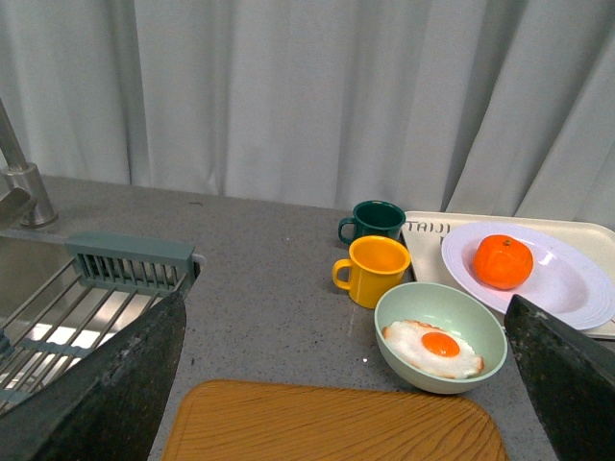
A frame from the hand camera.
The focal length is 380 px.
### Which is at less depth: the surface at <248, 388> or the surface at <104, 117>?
The surface at <248, 388>

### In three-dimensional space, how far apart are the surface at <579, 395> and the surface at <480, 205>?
Approx. 25.4 inches

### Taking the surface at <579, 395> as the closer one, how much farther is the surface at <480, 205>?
Approx. 23.2 inches

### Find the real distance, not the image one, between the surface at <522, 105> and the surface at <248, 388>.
Approx. 21.2 inches

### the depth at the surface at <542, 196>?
Approx. 25.2 inches

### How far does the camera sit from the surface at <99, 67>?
Approx. 24.1 inches

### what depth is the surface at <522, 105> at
Approx. 22.0 inches

